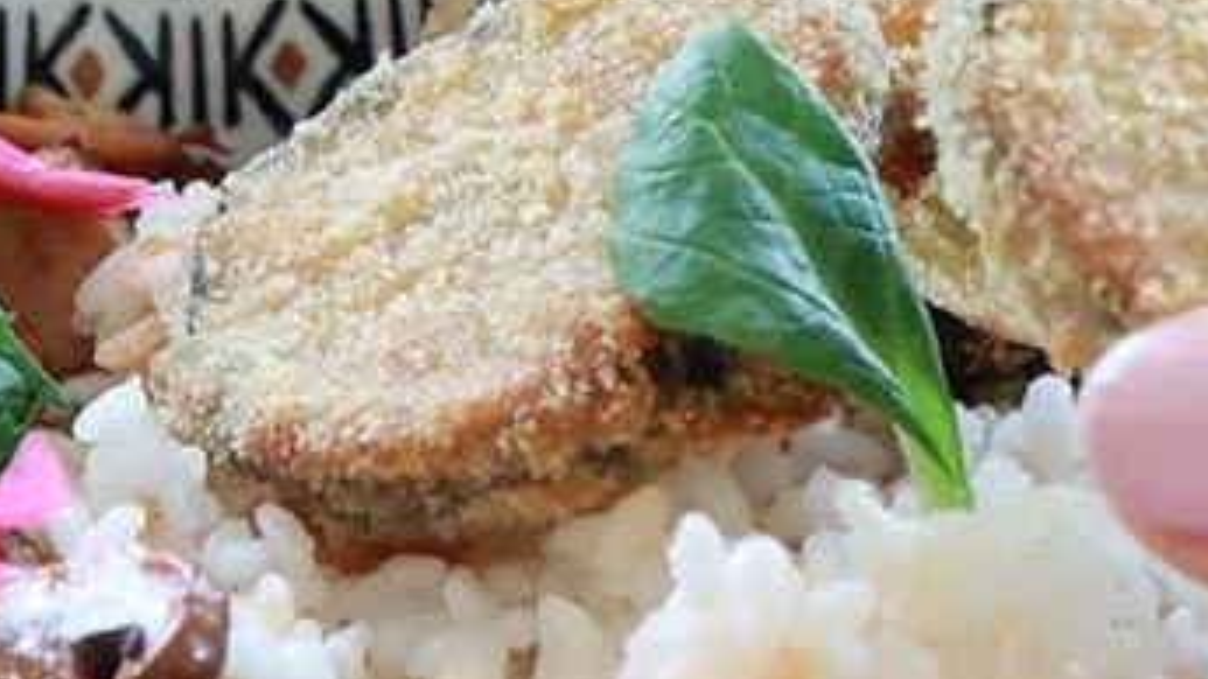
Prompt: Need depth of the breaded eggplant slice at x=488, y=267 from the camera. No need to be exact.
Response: roughly 37 cm

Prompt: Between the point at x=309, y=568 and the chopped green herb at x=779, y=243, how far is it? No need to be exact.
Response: roughly 4 cm

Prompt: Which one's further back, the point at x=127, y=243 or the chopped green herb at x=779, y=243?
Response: the point at x=127, y=243

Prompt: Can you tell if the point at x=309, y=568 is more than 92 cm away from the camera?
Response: no

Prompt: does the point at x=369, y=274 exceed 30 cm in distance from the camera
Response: yes

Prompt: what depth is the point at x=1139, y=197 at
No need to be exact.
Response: roughly 34 cm

